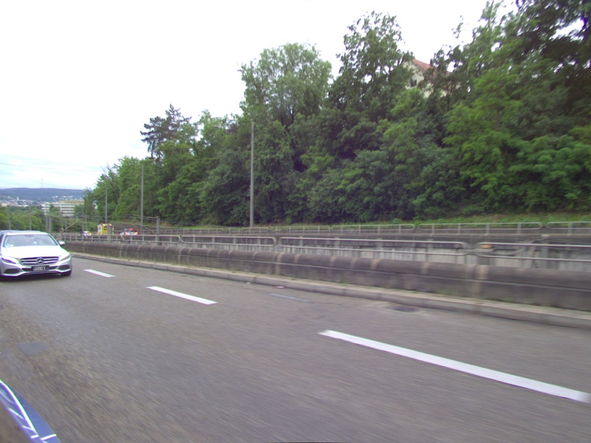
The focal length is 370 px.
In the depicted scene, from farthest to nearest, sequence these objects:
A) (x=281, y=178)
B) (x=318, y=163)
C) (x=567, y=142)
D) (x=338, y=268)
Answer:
(x=281, y=178)
(x=318, y=163)
(x=567, y=142)
(x=338, y=268)

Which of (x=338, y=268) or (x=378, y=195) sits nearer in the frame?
(x=338, y=268)

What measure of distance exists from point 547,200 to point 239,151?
132 ft

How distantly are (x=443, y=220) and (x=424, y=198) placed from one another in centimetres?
211

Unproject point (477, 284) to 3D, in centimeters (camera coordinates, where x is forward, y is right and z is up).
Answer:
(666, 335, -113)

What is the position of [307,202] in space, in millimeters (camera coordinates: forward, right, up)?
(35826, 1212, 1784)

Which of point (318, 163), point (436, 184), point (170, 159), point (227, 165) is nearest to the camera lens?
point (436, 184)

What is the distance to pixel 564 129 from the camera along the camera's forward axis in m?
25.2

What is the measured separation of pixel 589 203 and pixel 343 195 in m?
17.1

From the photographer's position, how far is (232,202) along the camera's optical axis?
1685 inches

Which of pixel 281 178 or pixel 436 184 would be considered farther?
pixel 281 178

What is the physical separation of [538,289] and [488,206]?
20.4 metres

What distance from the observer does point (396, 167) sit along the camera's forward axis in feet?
90.4

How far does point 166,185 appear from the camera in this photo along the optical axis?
59.6 meters

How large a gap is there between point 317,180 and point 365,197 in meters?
9.92

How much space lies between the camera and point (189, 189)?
51201 mm

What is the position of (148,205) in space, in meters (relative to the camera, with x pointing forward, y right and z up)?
(64.43, -25.16, 2.75)

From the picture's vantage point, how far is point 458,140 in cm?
2527

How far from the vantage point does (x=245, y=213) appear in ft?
138

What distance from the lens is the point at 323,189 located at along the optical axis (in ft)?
107

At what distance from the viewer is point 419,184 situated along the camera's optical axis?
88.2 feet

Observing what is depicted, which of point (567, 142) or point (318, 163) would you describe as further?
point (318, 163)

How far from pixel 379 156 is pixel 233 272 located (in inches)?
812
